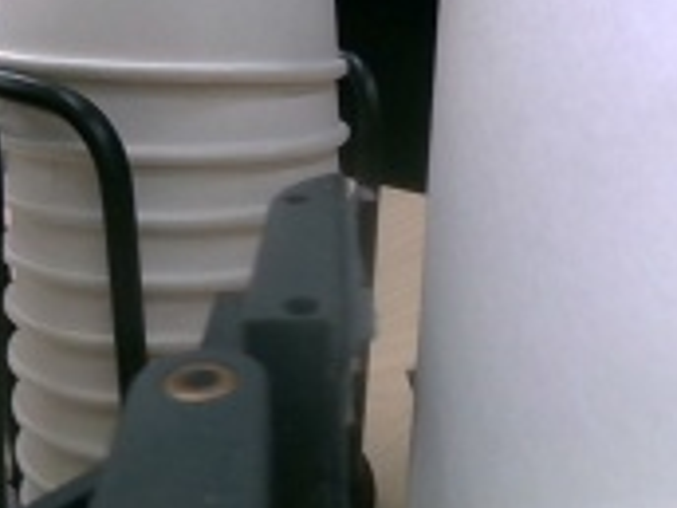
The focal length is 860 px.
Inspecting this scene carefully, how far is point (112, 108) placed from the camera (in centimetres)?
17.3

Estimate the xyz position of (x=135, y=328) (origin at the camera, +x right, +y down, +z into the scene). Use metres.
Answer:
(-0.042, 0.015, 0.179)

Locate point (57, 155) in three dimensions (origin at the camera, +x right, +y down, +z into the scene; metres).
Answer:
(-0.058, -0.021, 0.176)

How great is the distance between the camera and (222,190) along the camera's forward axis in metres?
0.182

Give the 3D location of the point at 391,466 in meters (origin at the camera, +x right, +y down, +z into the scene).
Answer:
(0.017, 0.068, 0.279)

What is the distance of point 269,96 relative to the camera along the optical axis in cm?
18.3

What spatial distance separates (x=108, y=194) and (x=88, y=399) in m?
0.050

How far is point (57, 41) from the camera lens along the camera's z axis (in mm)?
173

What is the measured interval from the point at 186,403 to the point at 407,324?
1.024ft

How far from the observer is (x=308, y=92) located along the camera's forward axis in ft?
0.633

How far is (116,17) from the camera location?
0.560 feet

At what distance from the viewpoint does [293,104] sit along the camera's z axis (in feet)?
0.618

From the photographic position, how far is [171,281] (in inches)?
7.17

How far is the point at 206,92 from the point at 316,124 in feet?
0.102

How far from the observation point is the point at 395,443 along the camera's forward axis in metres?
0.293
